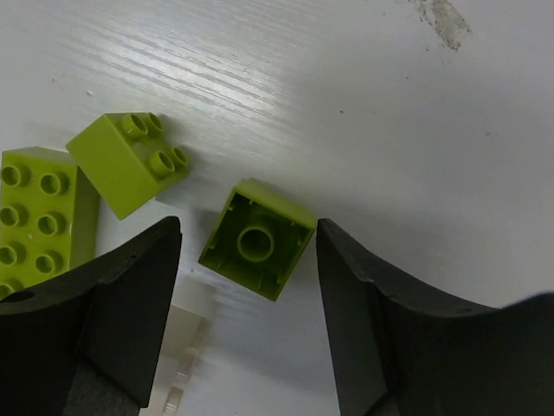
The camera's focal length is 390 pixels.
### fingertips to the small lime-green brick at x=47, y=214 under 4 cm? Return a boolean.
false

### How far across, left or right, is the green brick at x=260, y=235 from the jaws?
0.5 cm right

